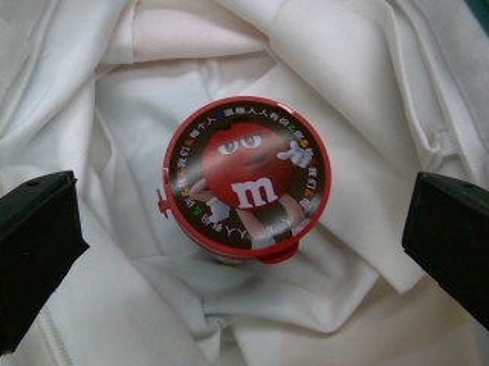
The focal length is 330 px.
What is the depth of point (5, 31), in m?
0.152
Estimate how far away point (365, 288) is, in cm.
16.0
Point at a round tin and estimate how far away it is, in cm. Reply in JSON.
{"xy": [246, 171], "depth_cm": 12.3}
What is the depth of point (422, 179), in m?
0.084
